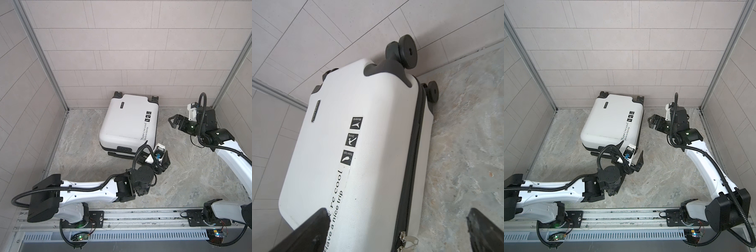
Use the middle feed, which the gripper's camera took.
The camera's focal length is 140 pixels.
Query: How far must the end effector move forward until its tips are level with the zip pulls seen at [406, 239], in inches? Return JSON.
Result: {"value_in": 3.4}
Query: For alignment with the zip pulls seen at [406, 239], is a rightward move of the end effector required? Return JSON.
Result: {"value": true}
